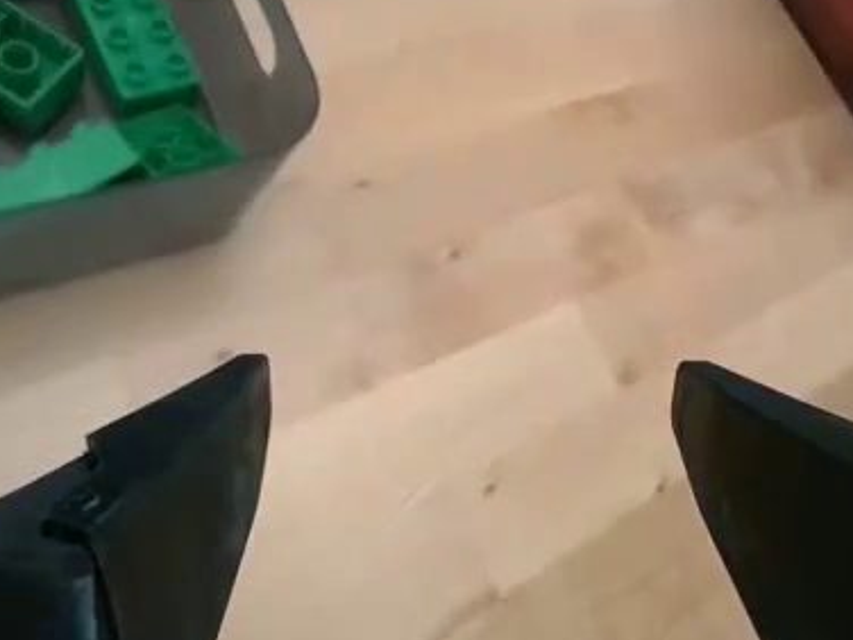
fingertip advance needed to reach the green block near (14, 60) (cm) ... 18
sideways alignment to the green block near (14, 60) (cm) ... left 15
